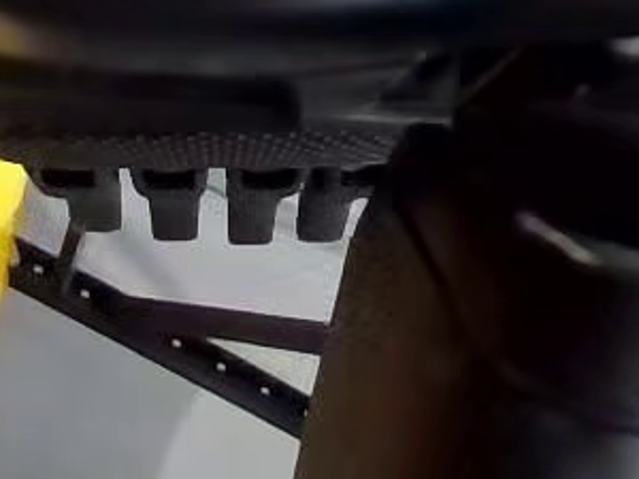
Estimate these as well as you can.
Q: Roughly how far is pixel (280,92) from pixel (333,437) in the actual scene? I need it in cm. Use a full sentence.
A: The 3D distance between pixel (280,92) and pixel (333,437) comes to 3.6 cm.
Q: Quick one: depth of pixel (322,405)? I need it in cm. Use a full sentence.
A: From where the picture was taken, pixel (322,405) is about 7.3 cm away.
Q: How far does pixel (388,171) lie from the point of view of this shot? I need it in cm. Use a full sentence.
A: In camera coordinates, pixel (388,171) has a depth of 6.6 cm.
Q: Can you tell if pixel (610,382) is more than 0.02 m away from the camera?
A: yes
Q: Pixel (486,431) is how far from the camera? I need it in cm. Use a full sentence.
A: The camera is separated from pixel (486,431) by 5.3 cm.
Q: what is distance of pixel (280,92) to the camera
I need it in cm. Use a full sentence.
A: The distance from the camera to pixel (280,92) is 5.8 cm.
